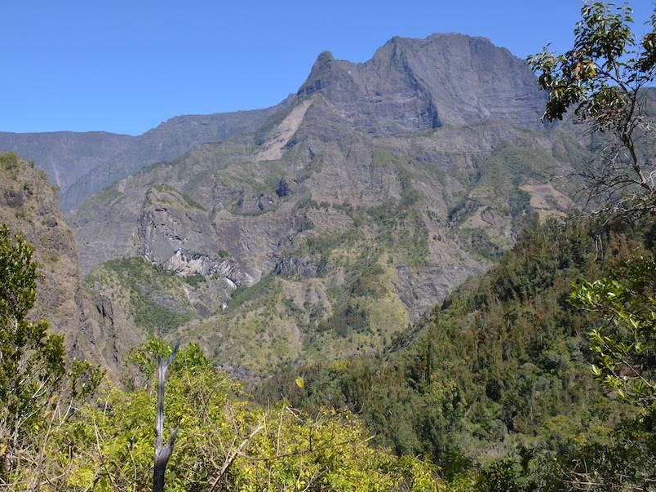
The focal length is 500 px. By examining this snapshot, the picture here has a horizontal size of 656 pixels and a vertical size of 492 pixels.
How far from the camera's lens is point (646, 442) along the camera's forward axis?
15.8m

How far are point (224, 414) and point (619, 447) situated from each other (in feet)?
50.5

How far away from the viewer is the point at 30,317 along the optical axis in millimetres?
57637

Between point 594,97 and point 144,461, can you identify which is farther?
point 144,461

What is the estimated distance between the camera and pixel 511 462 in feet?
73.1

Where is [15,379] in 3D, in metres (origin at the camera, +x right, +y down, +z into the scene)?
(-8.22, 3.52, 12.86)

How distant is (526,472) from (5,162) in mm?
77760

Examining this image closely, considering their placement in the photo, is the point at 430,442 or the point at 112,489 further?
the point at 430,442

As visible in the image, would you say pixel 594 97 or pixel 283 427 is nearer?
pixel 594 97

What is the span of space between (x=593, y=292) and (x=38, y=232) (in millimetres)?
76189

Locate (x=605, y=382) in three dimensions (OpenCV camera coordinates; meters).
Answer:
(4.55, 2.25, 8.40)

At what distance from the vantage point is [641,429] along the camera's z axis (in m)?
12.3

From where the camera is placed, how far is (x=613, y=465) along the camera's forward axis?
21406 millimetres

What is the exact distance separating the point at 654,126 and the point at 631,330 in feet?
12.2

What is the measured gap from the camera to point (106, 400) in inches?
803

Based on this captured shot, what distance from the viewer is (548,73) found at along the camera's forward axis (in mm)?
9591

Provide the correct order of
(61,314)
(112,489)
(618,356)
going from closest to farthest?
(618,356), (112,489), (61,314)

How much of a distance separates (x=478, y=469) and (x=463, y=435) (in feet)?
56.7

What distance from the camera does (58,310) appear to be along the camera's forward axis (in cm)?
6502

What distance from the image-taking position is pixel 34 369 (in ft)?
48.3

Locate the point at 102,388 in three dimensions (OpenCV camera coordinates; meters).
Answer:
(-12.43, 7.85, 27.05)

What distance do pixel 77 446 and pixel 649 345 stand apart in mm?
11151

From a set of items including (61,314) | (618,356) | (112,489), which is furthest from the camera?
(61,314)
